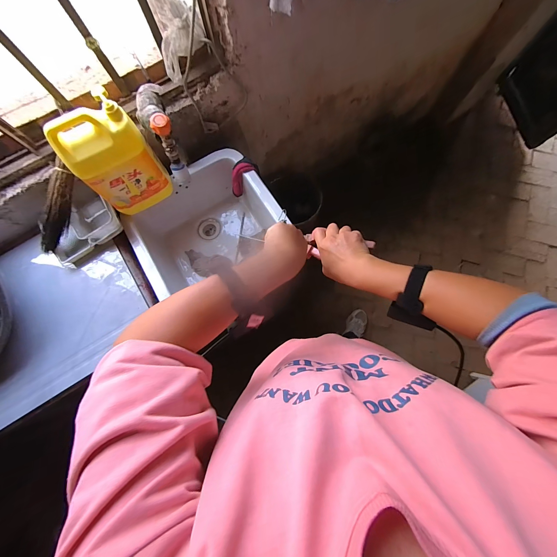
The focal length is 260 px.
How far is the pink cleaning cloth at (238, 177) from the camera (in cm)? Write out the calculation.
Opposite edges: (255, 164), (233, 195)
Actual span ≈ 12.8 cm
Span in pixels = √((255 - 233)² + (195 - 164)²) = 38 px
Depth = focal length · actual span / span in pixels = 260 · 12.8 / 38 = 87.6 cm
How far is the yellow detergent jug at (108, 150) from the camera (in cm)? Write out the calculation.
Opposite edges: (72, 110), (147, 208)
Actual span ≈ 32.8 cm
Span in pixels = √((147 - 72)² + (208 - 110)²) = 123 px
Depth = focal length · actual span / span in pixels = 260 · 32.8 / 123 = 69.3 cm
